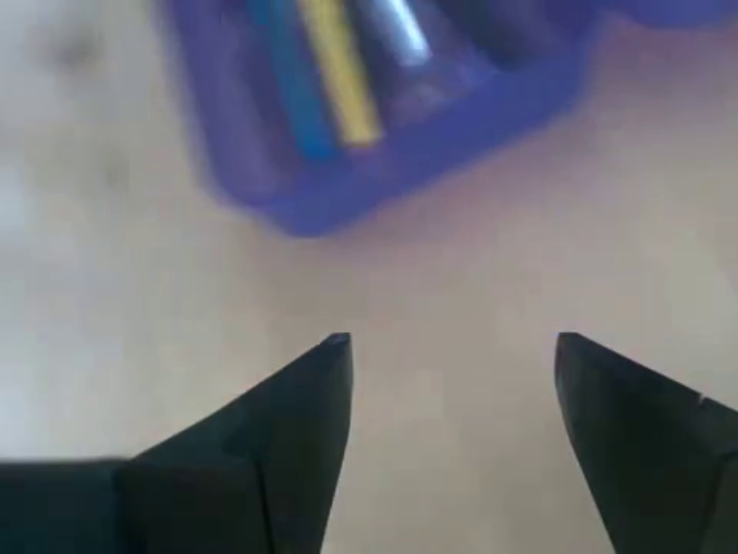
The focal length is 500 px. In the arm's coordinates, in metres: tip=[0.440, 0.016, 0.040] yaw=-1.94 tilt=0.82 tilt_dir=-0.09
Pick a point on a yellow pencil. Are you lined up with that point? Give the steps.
Yellow pencil: pixel (345, 91)
Where the gripper would land if lowered straight down: (496, 398)
Offset right in the image ≈ -0.053 m
Offset up in the image ≈ 0.124 m
Image right, in the arm's axes = (cos(yaw), sin(yaw)) = (cos(-1.94), sin(-1.94)) = (-0.361, -0.933)
Image up, in the arm's axes = (-sin(yaw), cos(yaw)) = (0.933, -0.361)
Move = offset right × image right + offset up × image up = -0.053 × (-0.361, -0.933) + 0.124 × (0.933, -0.361) = (0.135, 0.005) m
Target = tip + move = (0.440, 0.016) + (0.135, 0.005) = (0.575, 0.021) m
Length of the move = √(0.135² + 0.005²) = 0.135 m
Lined up (within 0.02 m)? 0.135 ≥ 0.02, so no
